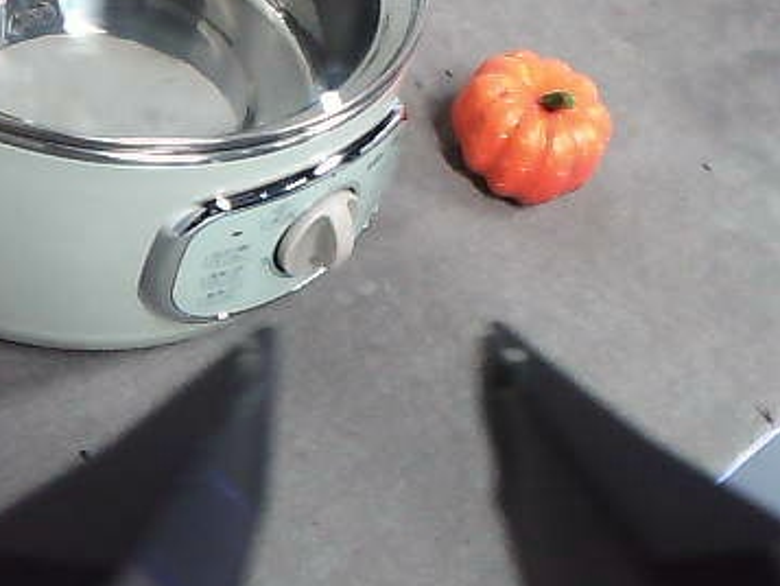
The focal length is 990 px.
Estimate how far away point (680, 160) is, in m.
0.595
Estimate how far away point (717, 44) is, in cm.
68.1
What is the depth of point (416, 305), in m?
0.473
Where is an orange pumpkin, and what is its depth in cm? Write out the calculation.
Position in the image: (532, 123)
Edges: (466, 87), (595, 169)
Size in the image = √((595 - 466)² + (169 - 87)²) = 153 px
Real size ≈ 8.0 cm
Distance = focal length · real size / size in the image = 990 · 8.0 / 153 = 51.8 cm
